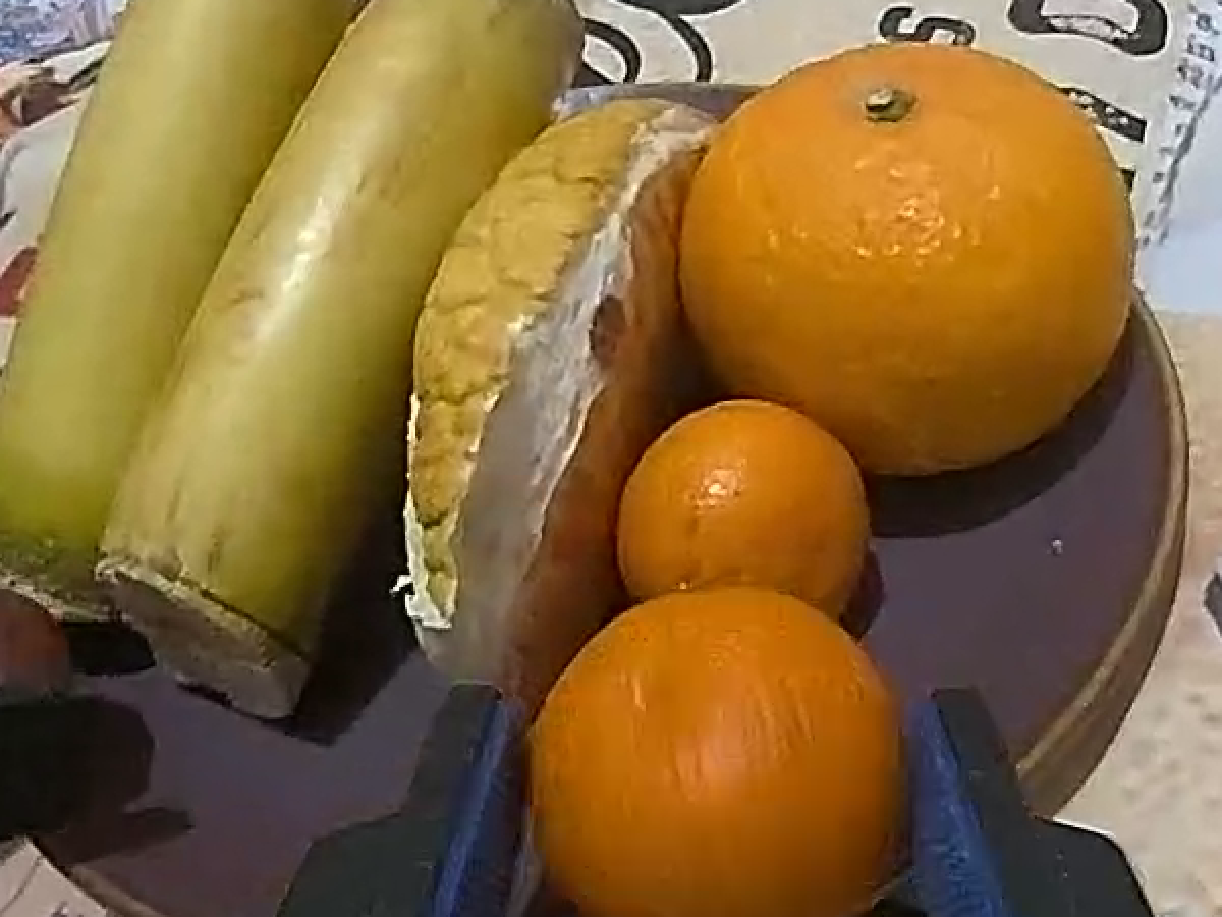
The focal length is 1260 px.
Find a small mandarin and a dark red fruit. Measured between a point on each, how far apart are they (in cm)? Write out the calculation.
Small mandarin: pixel (744, 502), depth ≈ 15.4 cm
Dark red fruit: pixel (5, 644), depth ≈ 14.5 cm
Difference across the image ≈ 9.8 cm
Depth difference = 15.4 − 14.5 = 0.9 cm
Distance = √(difference across the image² + depth difference²) = √(9.8² + 0.9²) = 9.8 cm
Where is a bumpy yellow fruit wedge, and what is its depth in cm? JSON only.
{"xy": [520, 339], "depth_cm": 14.0}
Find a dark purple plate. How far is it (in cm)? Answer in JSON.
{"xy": [1029, 543], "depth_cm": 17.0}
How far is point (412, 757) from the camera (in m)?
0.16
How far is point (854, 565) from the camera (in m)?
0.16
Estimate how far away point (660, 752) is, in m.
0.11
